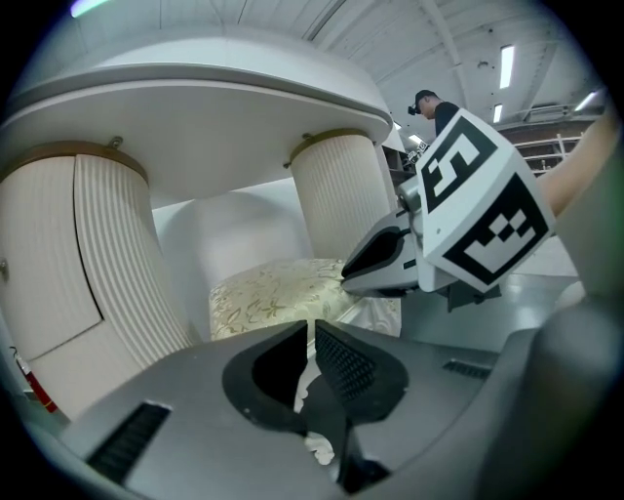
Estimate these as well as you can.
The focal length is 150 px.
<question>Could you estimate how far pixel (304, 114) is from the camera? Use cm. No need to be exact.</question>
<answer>25 cm</answer>
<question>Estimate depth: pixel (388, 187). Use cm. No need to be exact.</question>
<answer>105 cm</answer>
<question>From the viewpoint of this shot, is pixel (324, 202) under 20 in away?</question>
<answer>Yes</answer>
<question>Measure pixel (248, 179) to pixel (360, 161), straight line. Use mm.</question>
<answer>426 mm</answer>
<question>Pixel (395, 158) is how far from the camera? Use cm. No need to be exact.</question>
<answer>116 cm</answer>
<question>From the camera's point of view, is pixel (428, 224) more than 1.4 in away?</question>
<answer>Yes</answer>
